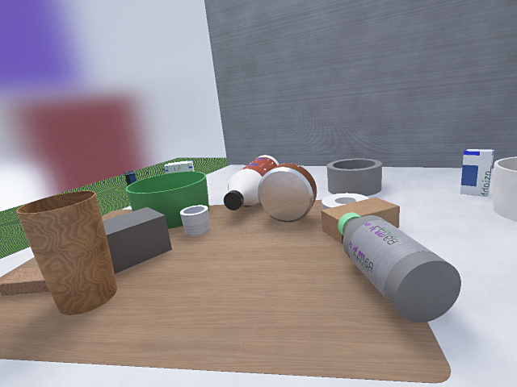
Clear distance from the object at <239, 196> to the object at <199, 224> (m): 0.031
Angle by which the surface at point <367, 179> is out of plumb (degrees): 0
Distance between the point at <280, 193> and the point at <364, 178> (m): 0.171
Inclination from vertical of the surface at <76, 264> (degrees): 3
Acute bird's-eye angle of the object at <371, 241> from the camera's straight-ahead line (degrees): 7
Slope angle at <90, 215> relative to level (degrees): 89
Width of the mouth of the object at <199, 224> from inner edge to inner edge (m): 0.032
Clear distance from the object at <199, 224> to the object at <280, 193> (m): 0.077
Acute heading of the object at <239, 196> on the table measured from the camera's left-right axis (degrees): 74
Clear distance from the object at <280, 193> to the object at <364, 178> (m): 0.098
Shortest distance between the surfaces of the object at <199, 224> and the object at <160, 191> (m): 0.015
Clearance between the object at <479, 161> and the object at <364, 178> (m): 0.120
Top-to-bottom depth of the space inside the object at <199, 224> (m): 0.029
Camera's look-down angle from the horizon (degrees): 17
